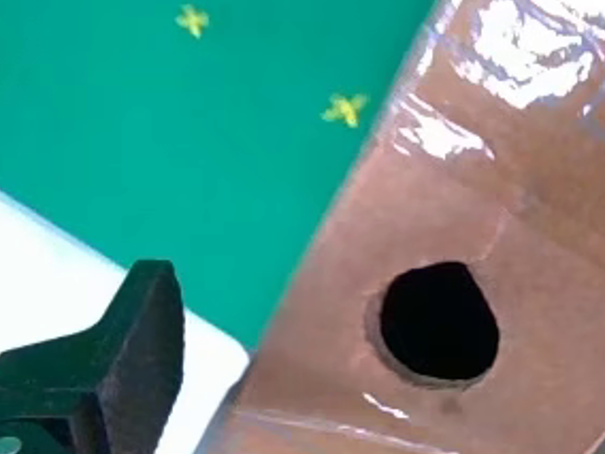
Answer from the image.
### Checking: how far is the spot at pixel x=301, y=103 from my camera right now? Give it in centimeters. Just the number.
40.5

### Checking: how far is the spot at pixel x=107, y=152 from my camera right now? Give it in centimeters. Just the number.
44.7

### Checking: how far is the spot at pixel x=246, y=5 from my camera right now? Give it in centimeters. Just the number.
39.5

